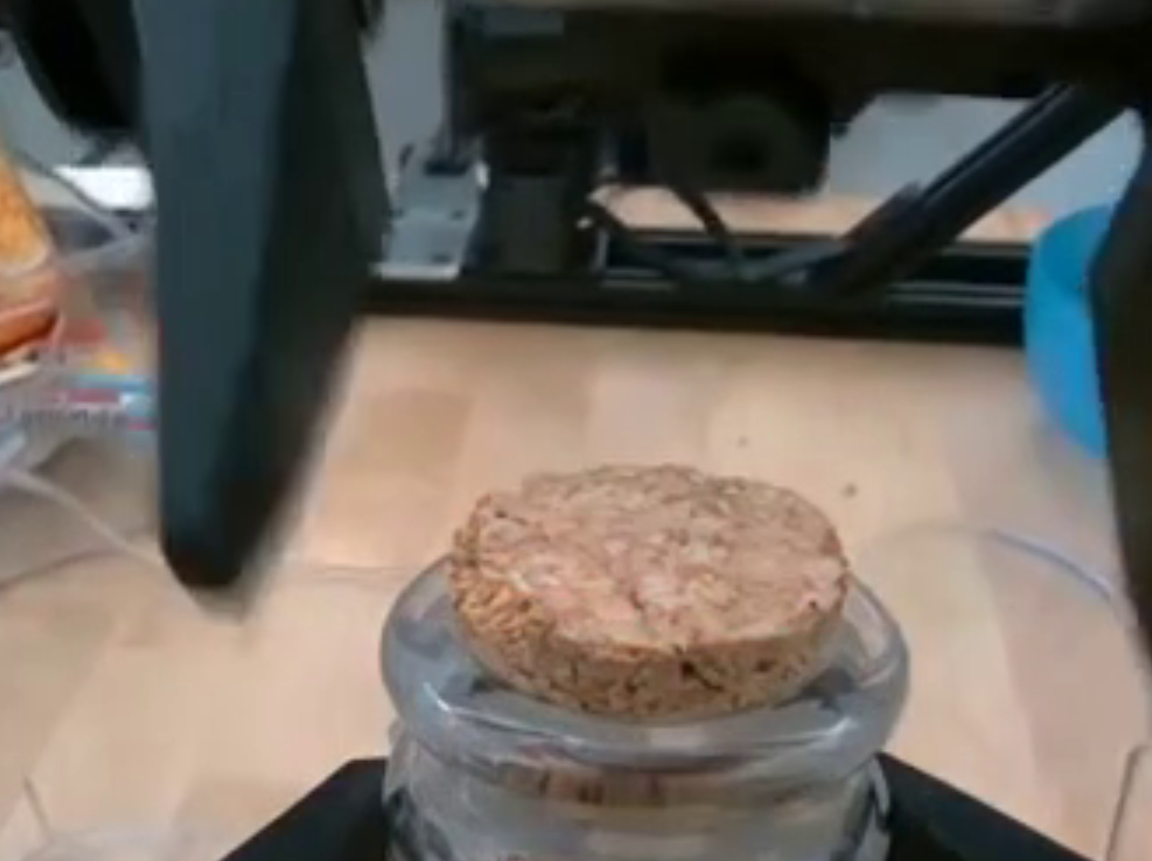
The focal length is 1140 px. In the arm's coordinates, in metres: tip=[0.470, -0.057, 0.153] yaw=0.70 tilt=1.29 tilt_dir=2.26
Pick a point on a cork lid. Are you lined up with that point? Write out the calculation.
Cork lid: at (649, 586)
Where the gripper would land if lowered vertically: (607, 793)
Gap right in the image ≈ 0.000 m
Gap up in the image ≈ -0.016 m, after correcting for the viewing angle (in raw pixels, the point is above the landing spot)
Image right, in the arm's axes = (cos(yaw), sin(yaw)) = (cos(0.70), sin(0.70)) = (0.765, 0.644)
Image up, in the arm's axes = (-sin(yaw), cos(yaw)) = (-0.644, 0.765)
Move = gap right × image right + gap up × image up = 0.000 × (0.765, 0.644) + (-0.016) × (-0.644, 0.765) = (0.010, -0.012) m
New position = tip + move = (0.470, -0.057) + (0.010, -0.012) = (0.480, -0.069) m
Length of the move = √(0.010² + (-0.012)²) = 0.016 m
Lined up (within 0.02 m)? 0.016 < 0.02, so yes
